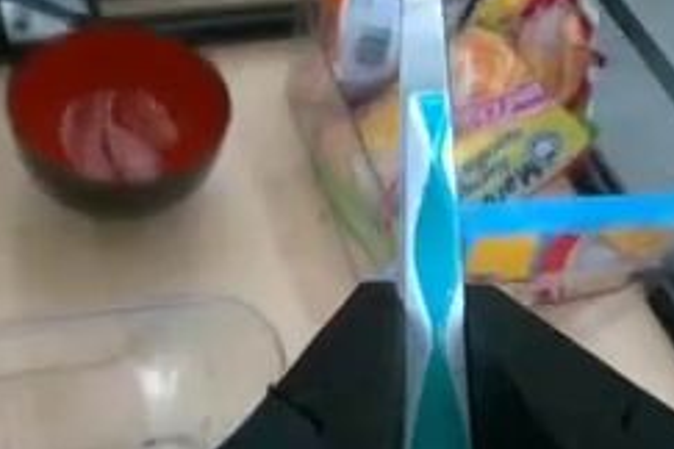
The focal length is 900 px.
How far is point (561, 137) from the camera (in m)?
0.490
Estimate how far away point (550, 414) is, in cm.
7.0
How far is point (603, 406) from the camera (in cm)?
7.2
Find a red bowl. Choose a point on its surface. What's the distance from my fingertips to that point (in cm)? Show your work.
Where the fingertips would meet: at (425, 320), depth ≈ 10.9 cm
Red bowl: at (120, 109), depth ≈ 49.4 cm
Ahead = object depth - fingertip depth = 49.4 - 10.9 = 38.5 cm
Right of the fingertips ≈ -13.0 cm
Down from the fingertips ≈ -5.0 cm
Total distance = √(ahead² + right² + down²) = √(38.5² + (-13.0)² + (-5.0)²) = 40.9 cm
